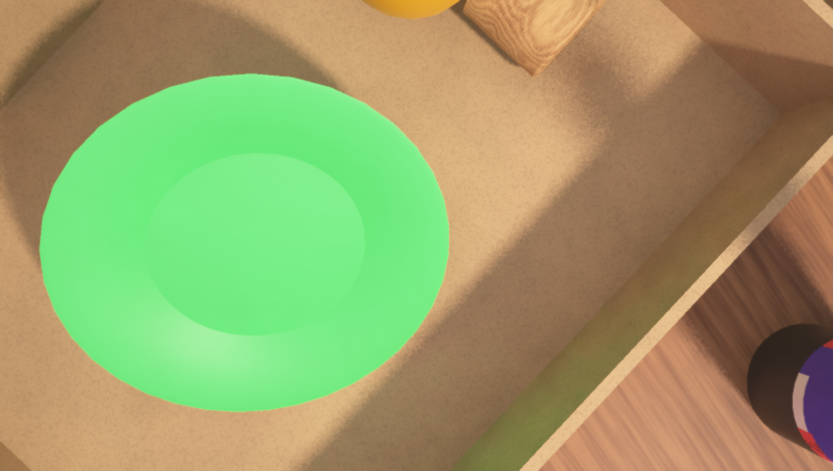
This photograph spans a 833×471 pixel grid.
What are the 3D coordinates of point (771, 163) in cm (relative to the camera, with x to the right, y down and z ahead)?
(15.7, -3.2, 28.4)

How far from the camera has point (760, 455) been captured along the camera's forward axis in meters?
0.326

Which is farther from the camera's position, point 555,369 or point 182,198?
point 555,369

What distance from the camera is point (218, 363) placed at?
305 mm

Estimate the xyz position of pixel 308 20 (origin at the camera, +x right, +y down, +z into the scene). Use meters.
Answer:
(-0.054, -0.109, 0.326)

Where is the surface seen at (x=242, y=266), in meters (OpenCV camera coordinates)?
(-0.078, 0.014, 0.289)

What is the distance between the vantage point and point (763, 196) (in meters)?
0.262

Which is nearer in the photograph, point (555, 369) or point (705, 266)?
point (705, 266)

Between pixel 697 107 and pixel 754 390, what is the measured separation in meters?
0.144

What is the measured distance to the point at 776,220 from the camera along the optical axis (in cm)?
32.7

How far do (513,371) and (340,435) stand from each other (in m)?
0.093

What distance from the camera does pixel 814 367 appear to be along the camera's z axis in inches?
10.98

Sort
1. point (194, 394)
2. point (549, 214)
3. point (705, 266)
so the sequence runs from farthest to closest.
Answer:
point (549, 214) → point (194, 394) → point (705, 266)

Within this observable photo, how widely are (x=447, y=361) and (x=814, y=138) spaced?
19.0cm

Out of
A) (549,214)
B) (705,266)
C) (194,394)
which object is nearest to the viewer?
(705,266)

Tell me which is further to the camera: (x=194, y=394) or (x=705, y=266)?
(x=194, y=394)

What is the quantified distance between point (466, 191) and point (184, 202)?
0.135 meters

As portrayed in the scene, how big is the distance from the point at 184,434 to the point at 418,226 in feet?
0.527

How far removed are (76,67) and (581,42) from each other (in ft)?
0.839

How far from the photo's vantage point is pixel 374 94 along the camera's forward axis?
325 millimetres

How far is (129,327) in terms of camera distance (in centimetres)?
28.2

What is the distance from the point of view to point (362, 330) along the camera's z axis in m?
0.315

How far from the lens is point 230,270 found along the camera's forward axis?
0.289 metres
